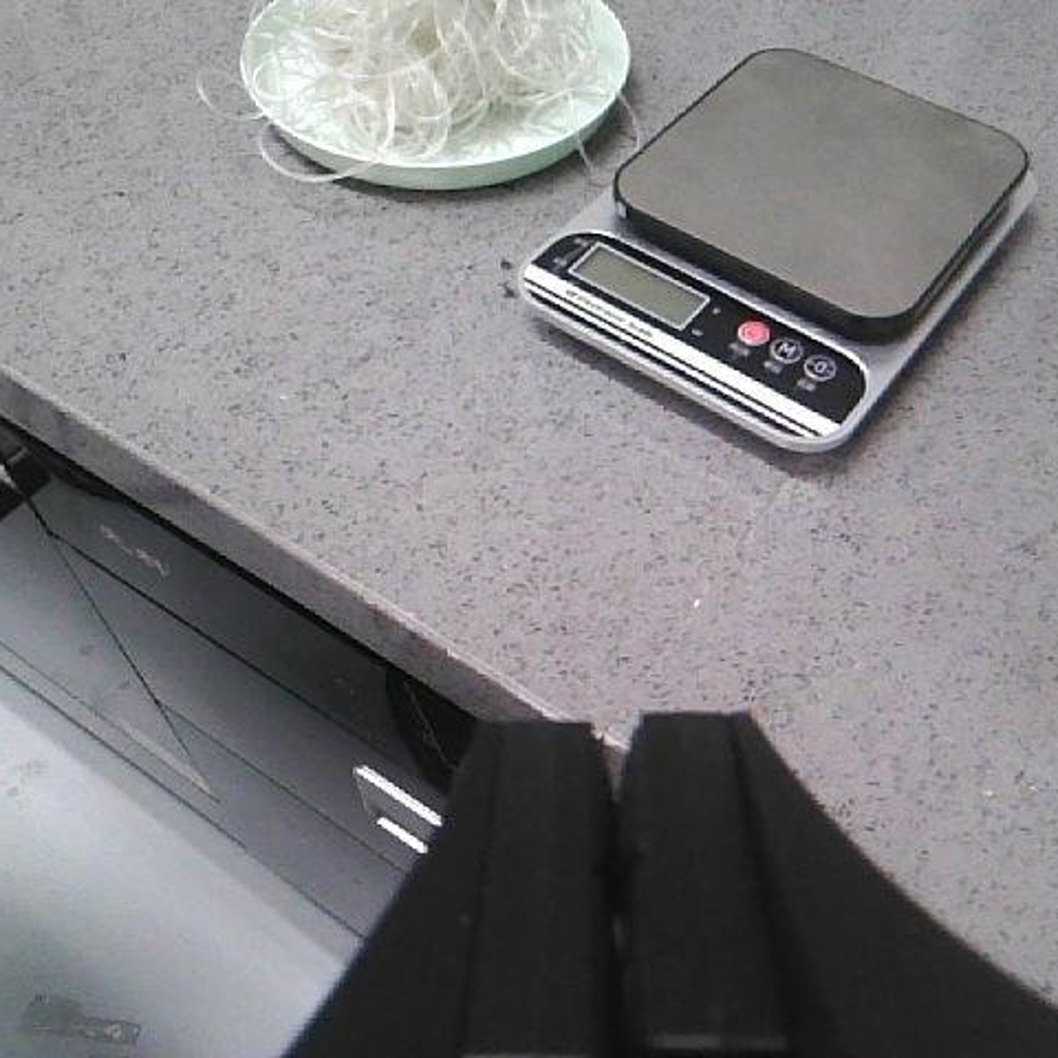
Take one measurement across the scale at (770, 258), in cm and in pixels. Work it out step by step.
Physical span ≈ 14.3 cm
Opposite edges: (659, 134), (924, 342)
Apparent span = √((924 - 659)² + (342 - 134)²) = 337 px
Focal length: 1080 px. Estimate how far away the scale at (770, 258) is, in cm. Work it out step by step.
Depth = focal length · physical span / apparent span = 1080 · 14.3 / 337 = 45.8 cm
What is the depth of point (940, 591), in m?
0.37
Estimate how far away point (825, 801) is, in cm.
32.7
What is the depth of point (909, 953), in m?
0.07
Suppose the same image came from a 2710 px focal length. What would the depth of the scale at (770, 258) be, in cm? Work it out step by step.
Depth = focal length · physical span / apparent span = 2710 · 14.3 / 337 = 115.0 cm
